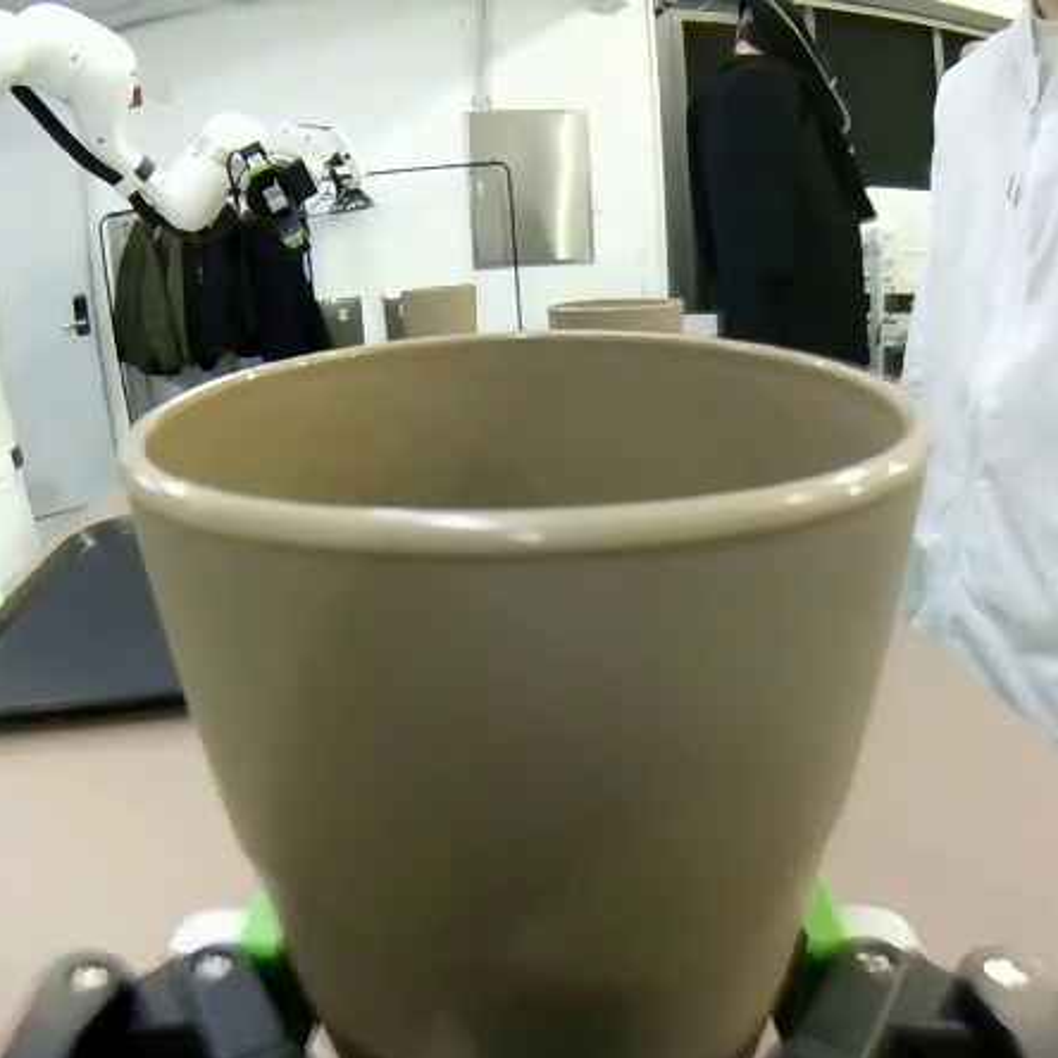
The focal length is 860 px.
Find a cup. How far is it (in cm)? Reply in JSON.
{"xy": [530, 608], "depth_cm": 5.6}
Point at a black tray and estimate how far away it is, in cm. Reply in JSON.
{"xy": [75, 649], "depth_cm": 46.8}
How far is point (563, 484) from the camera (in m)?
0.124
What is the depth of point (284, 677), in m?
0.063
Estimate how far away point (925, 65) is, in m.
3.988
